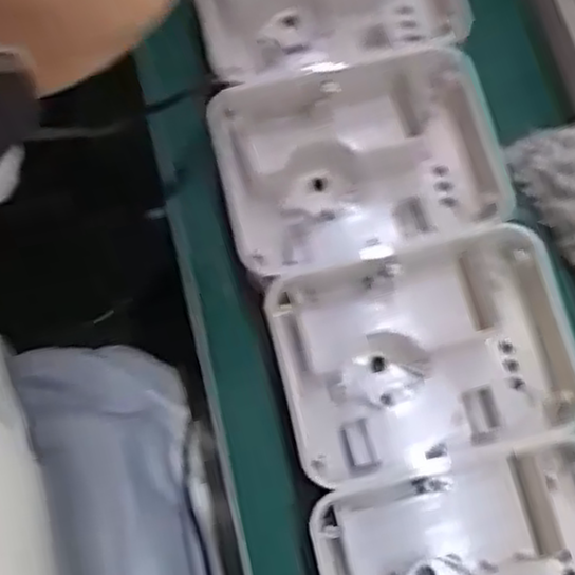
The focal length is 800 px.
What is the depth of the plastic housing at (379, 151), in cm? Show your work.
Edges: (224, 192), (492, 120)
Actual size: about 13.7 cm
Size in pixels = sqrt((492 - 224)^2 + (192 - 120)^2) = 278 px
Distance from the camera = focal length * actual size / size in pixels = 800 * 13.7 / 278 = 39.4 cm
